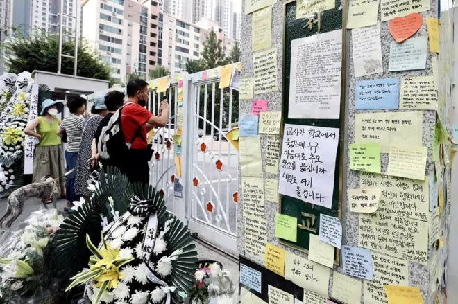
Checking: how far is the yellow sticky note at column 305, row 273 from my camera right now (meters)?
about 1.63 m
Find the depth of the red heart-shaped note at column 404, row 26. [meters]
about 1.35 m
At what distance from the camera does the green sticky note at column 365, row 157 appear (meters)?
about 1.44 m
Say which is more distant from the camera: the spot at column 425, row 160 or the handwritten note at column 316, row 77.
the handwritten note at column 316, row 77
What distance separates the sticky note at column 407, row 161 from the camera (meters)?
about 1.36 m
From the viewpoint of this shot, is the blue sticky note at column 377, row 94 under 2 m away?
yep
